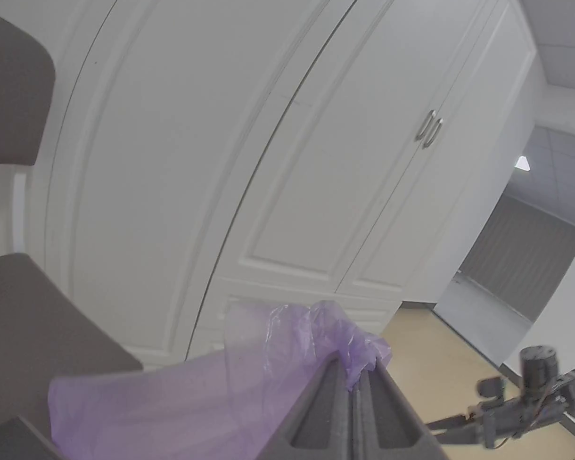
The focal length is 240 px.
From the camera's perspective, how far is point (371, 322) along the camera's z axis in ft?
3.120

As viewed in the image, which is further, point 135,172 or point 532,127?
point 532,127

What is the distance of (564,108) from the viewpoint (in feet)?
4.041

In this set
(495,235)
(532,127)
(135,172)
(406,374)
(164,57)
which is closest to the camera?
(164,57)

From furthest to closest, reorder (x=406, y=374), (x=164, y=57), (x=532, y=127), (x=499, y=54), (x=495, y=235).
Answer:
(x=495, y=235) → (x=532, y=127) → (x=406, y=374) → (x=499, y=54) → (x=164, y=57)

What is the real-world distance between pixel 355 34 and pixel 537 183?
5.482 metres

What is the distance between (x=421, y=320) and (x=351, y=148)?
2.032 meters

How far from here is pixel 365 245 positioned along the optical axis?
0.742m

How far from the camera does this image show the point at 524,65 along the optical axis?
0.583 metres

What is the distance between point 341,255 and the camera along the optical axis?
2.380ft

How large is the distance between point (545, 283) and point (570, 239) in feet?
3.739

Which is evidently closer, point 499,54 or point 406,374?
point 499,54

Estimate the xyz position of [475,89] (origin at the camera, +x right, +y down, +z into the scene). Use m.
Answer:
(0.603, -0.490, 0.586)

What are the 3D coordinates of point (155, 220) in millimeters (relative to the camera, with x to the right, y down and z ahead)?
(-281, -20, 509)

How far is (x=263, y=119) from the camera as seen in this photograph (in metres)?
0.484

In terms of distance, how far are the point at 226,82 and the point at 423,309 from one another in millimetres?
2596

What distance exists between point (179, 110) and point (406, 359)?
1.670 meters

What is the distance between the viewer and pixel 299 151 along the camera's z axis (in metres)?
0.539

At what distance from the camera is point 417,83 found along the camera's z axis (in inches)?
21.01

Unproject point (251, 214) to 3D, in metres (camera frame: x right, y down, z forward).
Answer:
(-0.084, -0.035, 0.574)

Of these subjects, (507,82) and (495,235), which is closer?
(507,82)

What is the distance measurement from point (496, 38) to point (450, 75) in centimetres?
31.0

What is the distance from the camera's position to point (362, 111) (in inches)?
21.06
